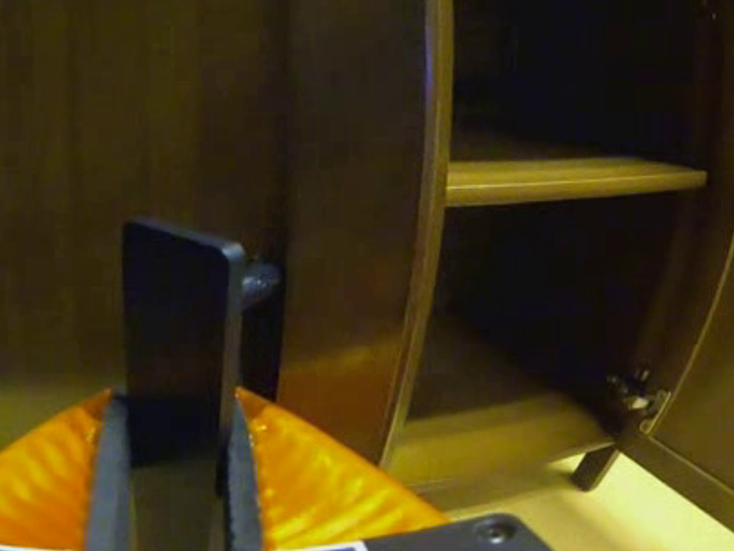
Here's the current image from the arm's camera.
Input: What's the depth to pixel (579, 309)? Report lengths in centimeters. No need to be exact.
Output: Approximately 63 cm
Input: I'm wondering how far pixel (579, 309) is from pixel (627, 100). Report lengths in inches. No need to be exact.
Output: Approximately 10 in
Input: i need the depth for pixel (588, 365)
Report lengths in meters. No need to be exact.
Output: Approximately 0.61 m
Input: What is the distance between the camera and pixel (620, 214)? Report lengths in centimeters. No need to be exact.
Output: Approximately 54 cm
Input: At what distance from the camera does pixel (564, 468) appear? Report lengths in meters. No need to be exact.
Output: Approximately 0.64 m
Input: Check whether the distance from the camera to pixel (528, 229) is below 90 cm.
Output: Yes
